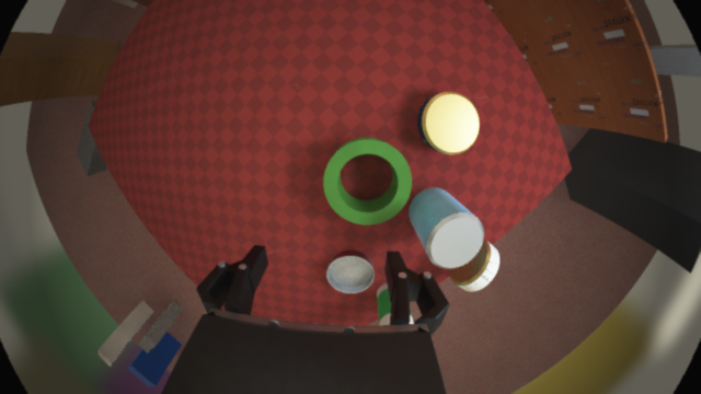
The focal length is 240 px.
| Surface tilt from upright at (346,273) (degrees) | 90 |
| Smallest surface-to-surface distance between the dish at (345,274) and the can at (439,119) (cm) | 19.5 |
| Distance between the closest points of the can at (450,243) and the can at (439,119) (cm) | 5.4 |
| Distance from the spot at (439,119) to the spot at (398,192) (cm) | 10.9 |
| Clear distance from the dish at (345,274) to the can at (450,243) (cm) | 8.9 |
